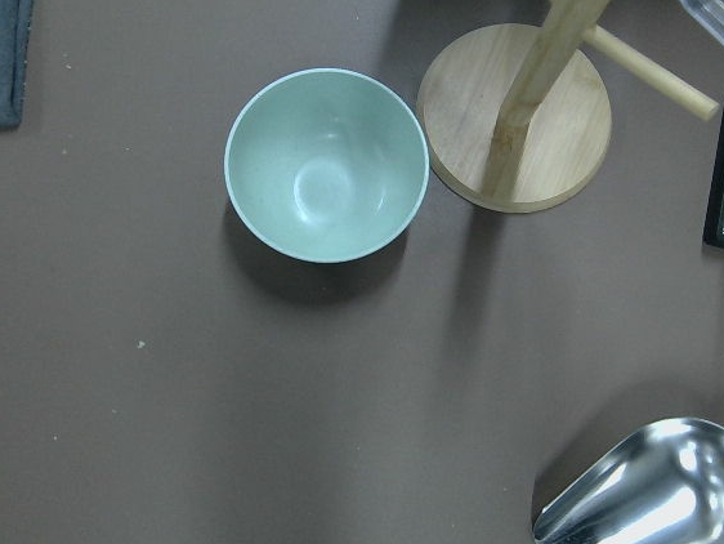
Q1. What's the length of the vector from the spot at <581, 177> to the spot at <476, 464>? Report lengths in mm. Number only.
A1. 224

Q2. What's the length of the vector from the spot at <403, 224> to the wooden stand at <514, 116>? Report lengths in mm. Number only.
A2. 124

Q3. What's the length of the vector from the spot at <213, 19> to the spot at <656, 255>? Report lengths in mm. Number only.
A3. 386

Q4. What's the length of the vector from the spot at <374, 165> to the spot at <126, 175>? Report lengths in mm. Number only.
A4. 184

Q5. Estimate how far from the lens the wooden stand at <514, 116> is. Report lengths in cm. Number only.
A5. 42.7

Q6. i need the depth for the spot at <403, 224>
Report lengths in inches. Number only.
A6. 15.2

